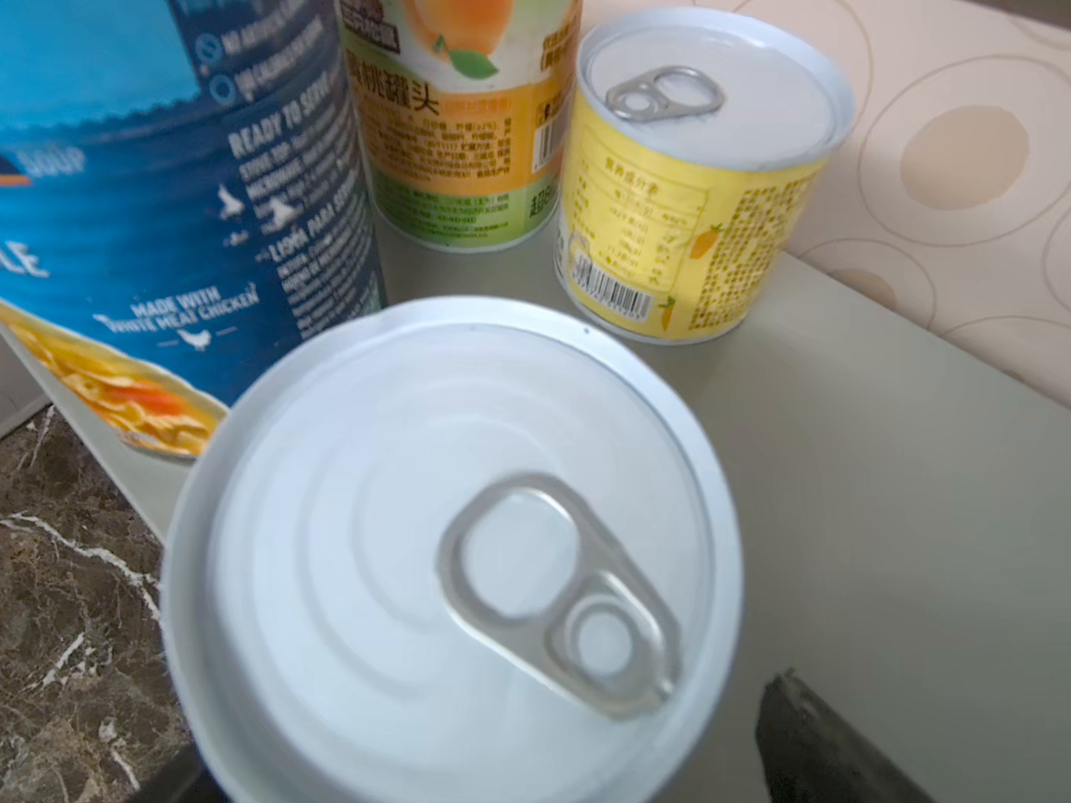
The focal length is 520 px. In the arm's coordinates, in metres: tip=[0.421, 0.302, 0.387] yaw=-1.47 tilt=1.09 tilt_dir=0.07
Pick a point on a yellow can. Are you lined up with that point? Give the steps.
Yellow can: pixel (716, 109)
Where the gripper would land if lowered vertically: (521, 707)
Error right in the picture ≈ 0.048 m
Error up in the picture ≈ 0.124 m
Picture right, in the arm's axes = (cos(yaw), sin(yaw)) = (cos(-1.47), sin(-1.47)) = (0.101, -0.995)
Picture up, in the arm's axes = (-sin(yaw), cos(yaw)) = (0.995, 0.101)
Move = error right × picture right + error up × picture up = 0.048 × (0.101, -0.995) + 0.124 × (0.995, 0.101) = (0.128, -0.035) m
Goal = tip + move = (0.421, 0.302) + (0.128, -0.035) = (0.549, 0.267) m
Distance to move = √(0.128² + (-0.035)²) = 0.133 m
Lined up (within 0.02 m)? 0.133 ≥ 0.02, so no
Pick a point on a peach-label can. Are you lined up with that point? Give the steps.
Peach-label can: pixel (457, 24)
Where the gripper would land if lowered vertically: (521, 707)
Error right in the picture ≈ -0.019 m
Error up in the picture ≈ 0.137 m
Picture right, in the arm's axes = (cos(yaw), sin(yaw)) = (cos(-1.47), sin(-1.47)) = (0.101, -0.995)
Picture up, in the arm's axes = (-sin(yaw), cos(yaw)) = (0.995, 0.101)
Move = error right × picture right + error up × picture up = -0.019 × (0.101, -0.995) + 0.137 × (0.995, 0.101) = (0.134, 0.033) m
Goal = tip + move = (0.421, 0.302) + (0.134, 0.033) = (0.555, 0.335) m
Distance to move = √(0.134² + 0.033²) = 0.138 m
Lined up (within 0.02 m)? 0.138 ≥ 0.02, so no
